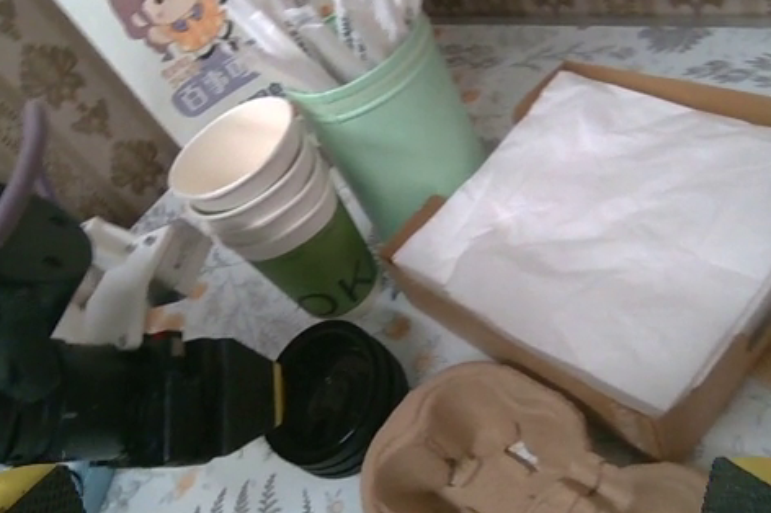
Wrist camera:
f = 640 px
Query: Approaching the brown cardboard carrier: gripper down or up in the image?
Result: down
Query: To put the loose black lid where the brown cardboard carrier is, should it go right or left in the photo?
Result: right
Query: If the gripper moves 40 centimetres straight forward, do its fingertips overshoot the position level with the loose black lid? Yes or no?
Result: yes
